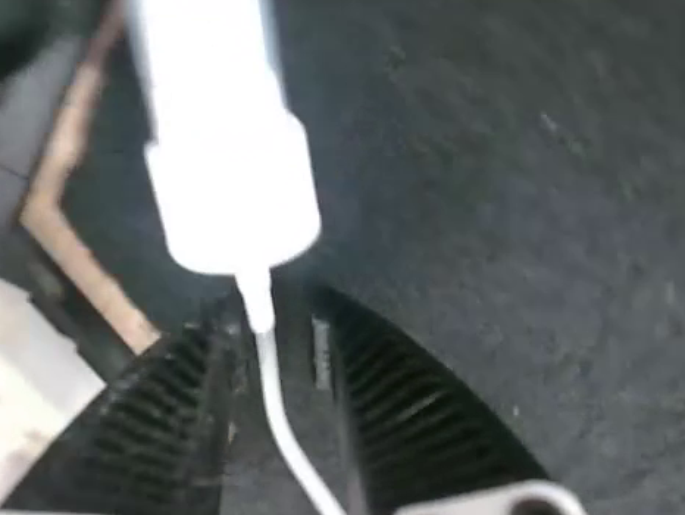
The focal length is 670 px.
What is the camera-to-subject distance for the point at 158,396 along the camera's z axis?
101mm

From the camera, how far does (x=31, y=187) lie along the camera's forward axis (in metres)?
0.122

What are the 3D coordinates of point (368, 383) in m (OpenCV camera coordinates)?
(0.004, 0.019, 0.105)

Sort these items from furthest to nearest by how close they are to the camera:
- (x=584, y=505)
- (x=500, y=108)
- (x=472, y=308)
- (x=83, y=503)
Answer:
(x=584, y=505) > (x=472, y=308) > (x=500, y=108) > (x=83, y=503)

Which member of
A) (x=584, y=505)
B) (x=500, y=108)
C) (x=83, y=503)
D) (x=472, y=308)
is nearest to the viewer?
(x=83, y=503)

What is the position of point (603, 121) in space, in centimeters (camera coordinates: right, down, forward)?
(4.1, -2.1, 10.5)

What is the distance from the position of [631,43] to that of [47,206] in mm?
104

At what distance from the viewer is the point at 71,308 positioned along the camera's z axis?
0.137m

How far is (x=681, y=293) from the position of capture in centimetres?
12.1

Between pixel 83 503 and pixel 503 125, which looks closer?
pixel 83 503

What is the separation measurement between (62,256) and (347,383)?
64 mm

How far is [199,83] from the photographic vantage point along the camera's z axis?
0.311 ft

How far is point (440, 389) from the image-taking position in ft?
0.338

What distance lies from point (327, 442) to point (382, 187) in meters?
0.065

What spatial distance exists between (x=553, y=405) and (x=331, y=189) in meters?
0.065

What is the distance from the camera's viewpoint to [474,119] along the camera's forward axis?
106 mm

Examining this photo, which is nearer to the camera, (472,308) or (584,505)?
(472,308)

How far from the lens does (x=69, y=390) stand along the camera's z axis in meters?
0.144

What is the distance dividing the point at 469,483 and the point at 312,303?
0.049 metres

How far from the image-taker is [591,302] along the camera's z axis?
0.404ft

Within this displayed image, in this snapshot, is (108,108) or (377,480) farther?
(108,108)

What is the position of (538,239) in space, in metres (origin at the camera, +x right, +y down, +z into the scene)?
(0.034, -0.003, 0.117)

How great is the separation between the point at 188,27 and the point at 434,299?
2.55 inches
